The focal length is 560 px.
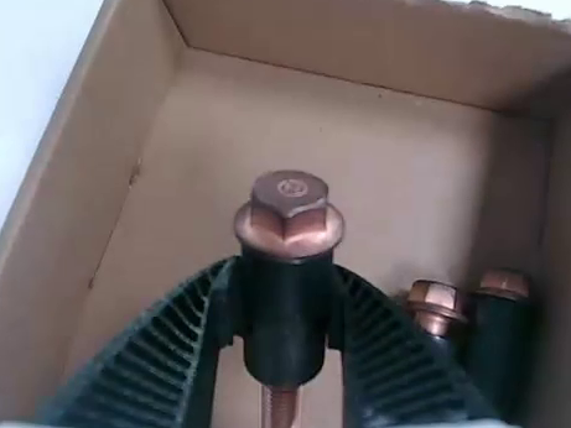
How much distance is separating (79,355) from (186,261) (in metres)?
0.045

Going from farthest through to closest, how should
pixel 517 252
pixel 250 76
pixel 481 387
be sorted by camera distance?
pixel 250 76, pixel 517 252, pixel 481 387

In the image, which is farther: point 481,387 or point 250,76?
point 250,76

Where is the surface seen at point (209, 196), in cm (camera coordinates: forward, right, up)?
(20.0, -2.7, 0.6)

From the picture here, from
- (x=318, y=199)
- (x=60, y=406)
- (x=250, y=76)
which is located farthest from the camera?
(x=250, y=76)

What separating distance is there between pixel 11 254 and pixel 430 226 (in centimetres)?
12.7

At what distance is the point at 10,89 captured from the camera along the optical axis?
225mm

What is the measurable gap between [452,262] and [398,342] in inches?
3.37

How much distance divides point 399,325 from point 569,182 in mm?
88

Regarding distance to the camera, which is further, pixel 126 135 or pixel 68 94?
pixel 126 135

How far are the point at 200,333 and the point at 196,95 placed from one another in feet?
0.416

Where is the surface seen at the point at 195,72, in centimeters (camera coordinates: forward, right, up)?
(21.6, -3.5, 5.5)

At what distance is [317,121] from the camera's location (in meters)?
0.204

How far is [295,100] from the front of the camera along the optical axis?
8.18 inches

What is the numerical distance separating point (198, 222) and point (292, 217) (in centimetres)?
9.3

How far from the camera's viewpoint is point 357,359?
3.95 inches

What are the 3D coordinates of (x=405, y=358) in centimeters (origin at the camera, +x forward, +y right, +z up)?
(10.0, 2.1, -2.6)

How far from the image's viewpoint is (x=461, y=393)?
0.091 metres

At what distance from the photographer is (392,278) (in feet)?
0.602

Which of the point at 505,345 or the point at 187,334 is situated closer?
the point at 187,334

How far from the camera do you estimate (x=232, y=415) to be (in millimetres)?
175

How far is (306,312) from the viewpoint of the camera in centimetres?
12.3

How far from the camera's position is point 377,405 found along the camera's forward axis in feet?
0.292
